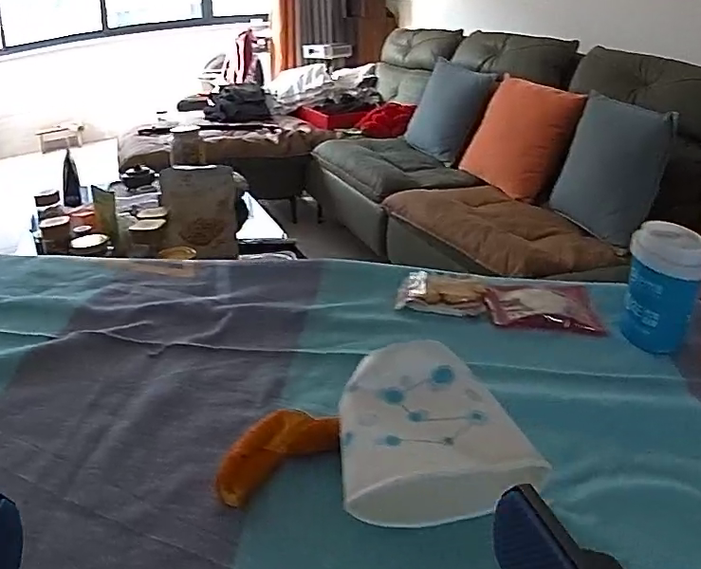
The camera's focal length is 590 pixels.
(1) Can you tell how far the point at x=349, y=192 is from the camera?
A. 4.01 metres B. 2.14 metres
Solution: B. 2.14 metres
(2) Estimate how far from the lens the point at x=534, y=261 is.
A. 2.66 metres B. 11.07 metres C. 1.30 metres D. 5.42 metres
Solution: C. 1.30 metres
(3) I want to know how far the point at x=358, y=302 is from the camera.
A. 0.25 metres B. 0.41 metres C. 0.16 metres
Solution: B. 0.41 metres
(4) From the camera, how far is the point at x=292, y=469?
A. 0.26 metres B. 0.15 metres
Solution: A. 0.26 metres
(5) Estimate the camera's range to the point at x=464, y=445.
A. 0.14 metres B. 0.24 metres C. 0.41 metres
Solution: B. 0.24 metres
(6) How far do you reckon the point at x=292, y=469 is from the point at x=125, y=20?
A. 8.28 metres B. 4.62 metres C. 2.57 metres D. 14.85 metres
Solution: B. 4.62 metres
